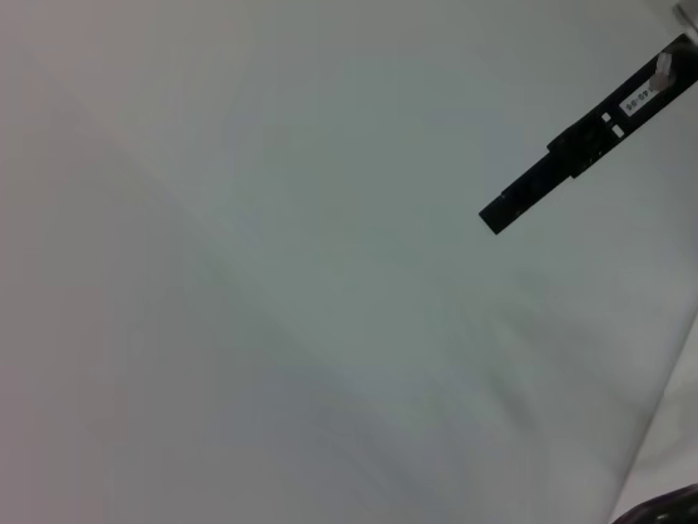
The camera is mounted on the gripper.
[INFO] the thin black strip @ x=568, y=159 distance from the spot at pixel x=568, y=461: 24.0 centimetres
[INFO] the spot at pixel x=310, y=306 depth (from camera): 46.0 centimetres
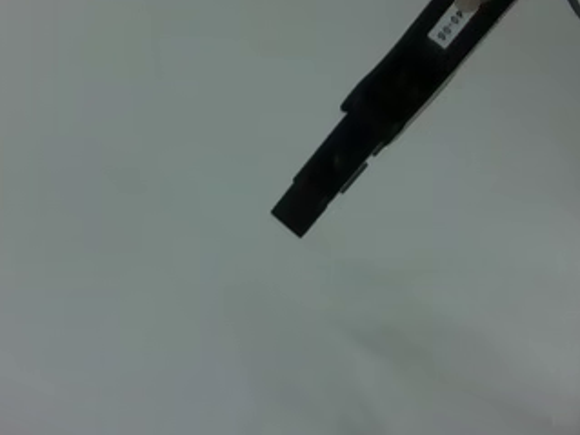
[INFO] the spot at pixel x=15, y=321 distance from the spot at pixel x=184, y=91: 17.6 centimetres
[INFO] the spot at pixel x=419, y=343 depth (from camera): 56.6 centimetres
